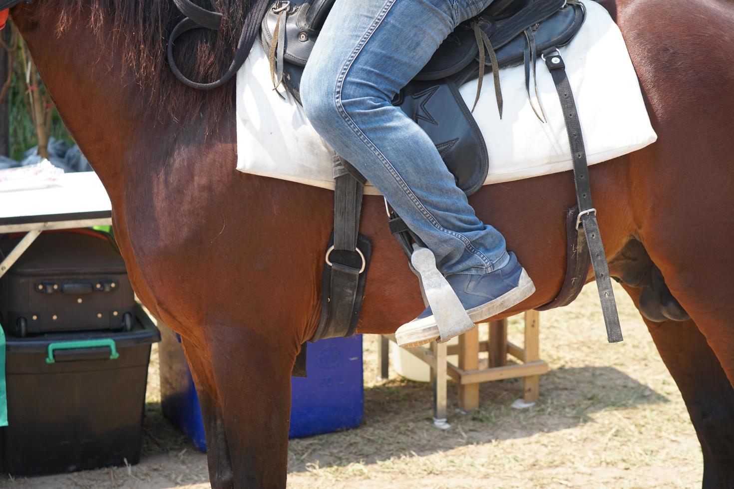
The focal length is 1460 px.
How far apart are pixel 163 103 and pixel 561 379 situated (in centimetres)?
616

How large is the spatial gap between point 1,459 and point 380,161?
387 cm

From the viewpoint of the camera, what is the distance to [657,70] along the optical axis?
3840mm

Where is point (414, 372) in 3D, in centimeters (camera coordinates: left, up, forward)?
(-31, -84, 955)

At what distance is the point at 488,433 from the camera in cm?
792

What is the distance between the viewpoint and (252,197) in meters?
3.69

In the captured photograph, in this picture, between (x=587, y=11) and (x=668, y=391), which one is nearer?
(x=587, y=11)

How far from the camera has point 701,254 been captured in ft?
12.7

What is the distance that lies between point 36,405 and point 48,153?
4.52 meters

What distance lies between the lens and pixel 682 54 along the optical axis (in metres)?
3.85

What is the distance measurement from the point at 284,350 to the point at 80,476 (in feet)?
10.7

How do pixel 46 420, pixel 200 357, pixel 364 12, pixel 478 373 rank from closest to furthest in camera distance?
pixel 364 12, pixel 200 357, pixel 46 420, pixel 478 373

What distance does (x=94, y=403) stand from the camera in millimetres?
6836

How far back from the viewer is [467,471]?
699 cm

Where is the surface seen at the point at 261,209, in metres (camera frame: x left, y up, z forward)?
(0.27, 0.09, 3.71)

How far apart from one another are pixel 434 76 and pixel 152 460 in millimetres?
3991

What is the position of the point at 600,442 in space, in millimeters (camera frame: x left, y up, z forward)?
(-1208, -1025, 7539)

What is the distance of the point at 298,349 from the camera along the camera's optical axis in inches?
161

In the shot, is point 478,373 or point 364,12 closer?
point 364,12

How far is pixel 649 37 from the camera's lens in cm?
389

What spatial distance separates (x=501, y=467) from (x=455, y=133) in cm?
361

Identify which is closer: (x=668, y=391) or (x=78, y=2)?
(x=78, y=2)

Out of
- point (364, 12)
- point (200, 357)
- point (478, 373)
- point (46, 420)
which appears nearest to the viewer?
point (364, 12)
